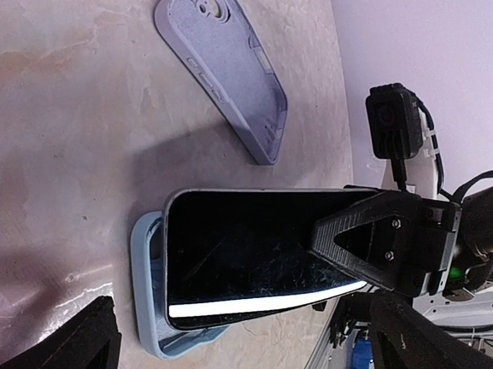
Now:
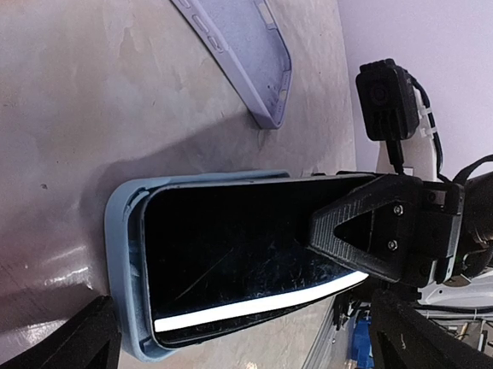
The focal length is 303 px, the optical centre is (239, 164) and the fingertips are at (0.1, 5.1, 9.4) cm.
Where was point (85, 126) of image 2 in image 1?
[115, 171]
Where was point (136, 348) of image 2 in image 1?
[155, 346]
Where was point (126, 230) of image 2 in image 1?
[148, 250]
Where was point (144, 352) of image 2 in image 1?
[162, 350]
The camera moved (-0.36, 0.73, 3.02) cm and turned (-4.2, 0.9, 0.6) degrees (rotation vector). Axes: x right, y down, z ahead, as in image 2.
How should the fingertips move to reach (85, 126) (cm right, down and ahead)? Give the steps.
Same point in image 1: (115, 171)
Lens distortion: too large to triangulate
Depth: about 9.3 cm
Right of the camera: about -5.2 cm
Down from the camera: about -1.3 cm
Offset = (right, down, depth) - fingertips = (-5.2, -1.3, 9.3) - (0.1, 5.1, 9.4) = (-5.3, -6.4, -0.1) cm
If I closed now, would that point be between the fingertips? no
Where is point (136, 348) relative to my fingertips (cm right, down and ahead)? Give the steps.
Same point in image 1: (155, 346)
Lens distortion: too large to triangulate
Depth: about 9.4 cm
Right of the camera: about -3.8 cm
Down from the camera: about 6.9 cm
Offset = (right, down, depth) - fingertips = (-3.8, 6.9, 9.4) - (0.1, 5.1, 9.4) = (-3.9, 1.8, 0.0) cm
If I closed now, would that point be between the fingertips? maybe
